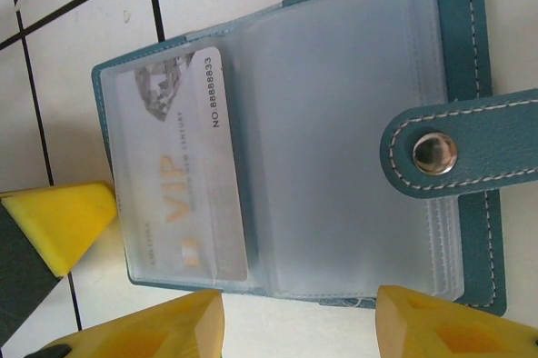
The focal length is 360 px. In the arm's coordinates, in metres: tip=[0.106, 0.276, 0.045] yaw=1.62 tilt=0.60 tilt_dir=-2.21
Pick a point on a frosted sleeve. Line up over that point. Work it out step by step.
Frosted sleeve: pixel (336, 136)
Spot straight below the gripper: (339, 272)
Offset right in the picture ≈ 0.000 m
Offset up in the picture ≈ 0.044 m
Picture right, in the arm's axes = (cos(yaw), sin(yaw)) = (cos(1.62), sin(1.62)) = (-0.049, 0.999)
Picture up, in the arm's axes = (-sin(yaw), cos(yaw)) = (-0.999, -0.049)
Move = offset right × picture right + offset up × picture up = 0.000 × (-0.049, 0.999) + 0.044 × (-0.999, -0.049) = (-0.044, -0.002) m
Target = tip + move = (0.106, 0.276) + (-0.044, -0.002) = (0.062, 0.274) m
Length of the move = √((-0.044)² + (-0.002)²) = 0.044 m
Lined up to begin with (within 0.02 m)? 0.044 ≥ 0.02, so no
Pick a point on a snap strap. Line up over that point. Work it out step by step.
Snap strap: pixel (468, 141)
Spot straight below the gripper: (339, 272)
Offset right in the picture ≈ 0.038 m
Offset up in the picture ≈ 0.042 m
Picture right, in the arm's axes = (cos(yaw), sin(yaw)) = (cos(1.62), sin(1.62)) = (-0.049, 0.999)
Picture up, in the arm's axes = (-sin(yaw), cos(yaw)) = (-0.999, -0.049)
Move = offset right × picture right + offset up × picture up = 0.038 × (-0.049, 0.999) + 0.042 × (-0.999, -0.049) = (-0.044, 0.036) m
Target = tip + move = (0.106, 0.276) + (-0.044, 0.036) = (0.062, 0.312) m
Length of the move = √((-0.044)² + 0.036²) = 0.057 m
Lined up to begin with (within 0.02 m)? 0.057 ≥ 0.02, so no
